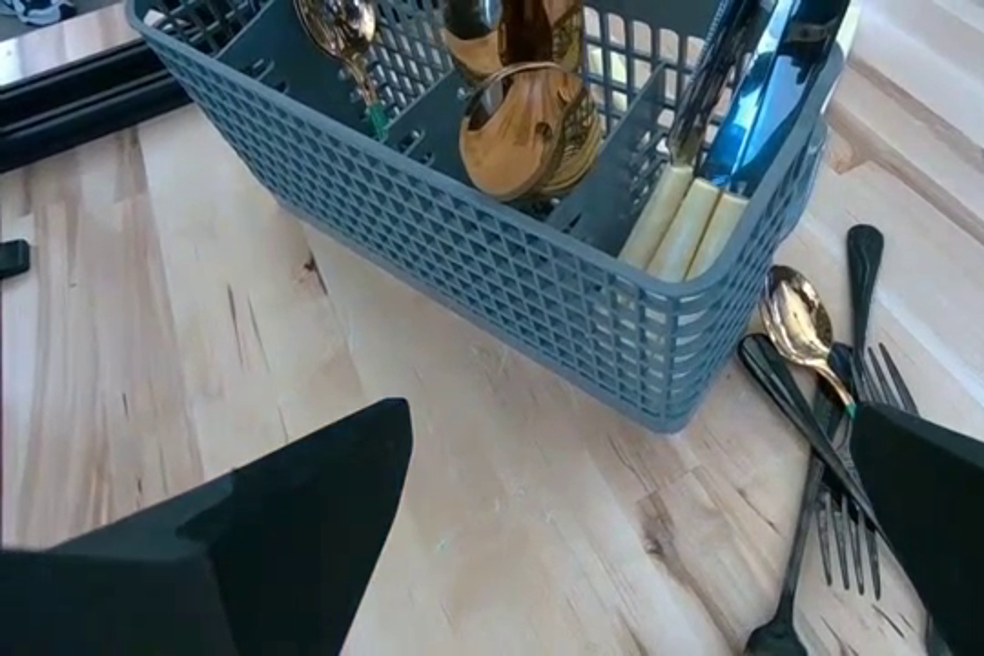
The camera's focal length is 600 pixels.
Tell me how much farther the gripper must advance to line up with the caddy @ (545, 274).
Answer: 11.0 cm
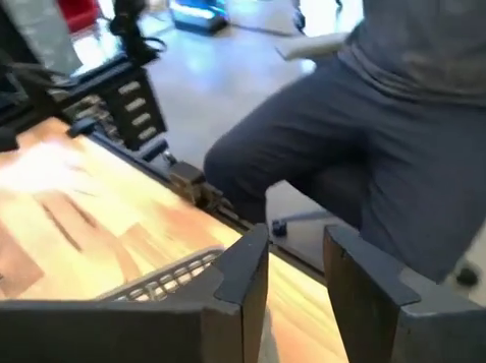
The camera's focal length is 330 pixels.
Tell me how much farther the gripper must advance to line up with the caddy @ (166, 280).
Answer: 12.0 cm
